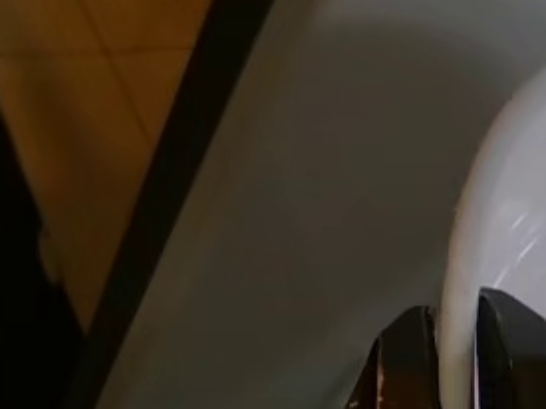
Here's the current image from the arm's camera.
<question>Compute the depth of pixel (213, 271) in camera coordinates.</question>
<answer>28.0 centimetres.</answer>
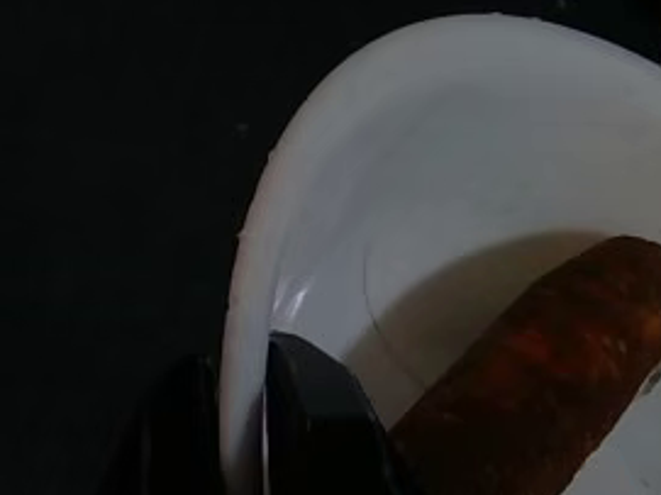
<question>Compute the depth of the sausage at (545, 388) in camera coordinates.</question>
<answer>14.7 centimetres.</answer>
